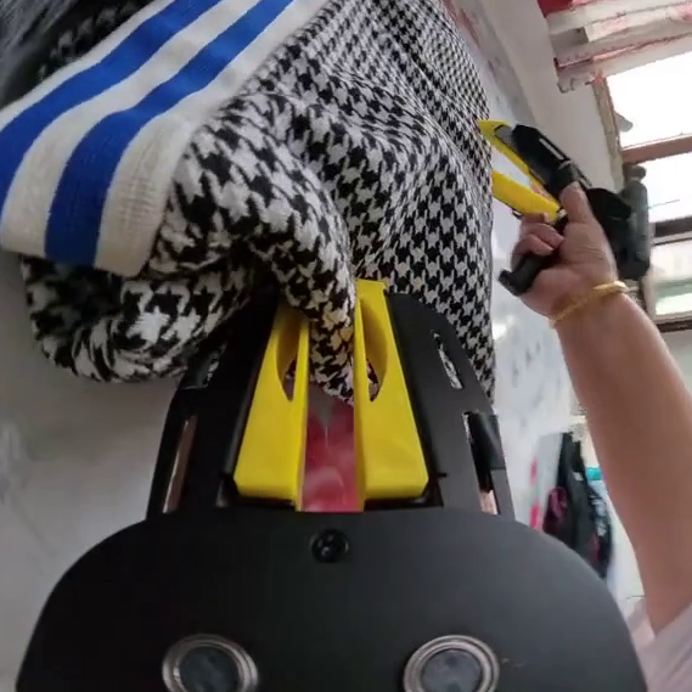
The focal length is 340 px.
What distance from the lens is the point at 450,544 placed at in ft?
0.18

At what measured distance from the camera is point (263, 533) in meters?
0.05

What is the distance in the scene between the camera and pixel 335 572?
0.165 ft

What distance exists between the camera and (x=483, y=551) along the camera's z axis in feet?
0.17

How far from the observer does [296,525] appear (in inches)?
2.19

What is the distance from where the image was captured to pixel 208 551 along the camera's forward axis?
0.05 meters
